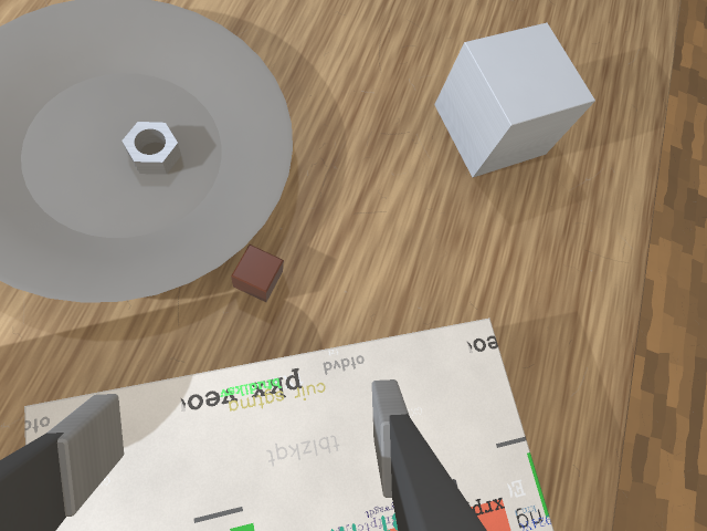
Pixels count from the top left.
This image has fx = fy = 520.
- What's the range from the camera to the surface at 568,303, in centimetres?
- 31.6 centimetres
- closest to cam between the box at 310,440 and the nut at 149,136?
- the box
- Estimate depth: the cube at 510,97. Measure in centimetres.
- 28.8 centimetres
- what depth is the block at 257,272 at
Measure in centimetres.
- 27.2 centimetres
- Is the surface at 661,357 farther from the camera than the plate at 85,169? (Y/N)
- Y
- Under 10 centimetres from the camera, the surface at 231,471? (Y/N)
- N
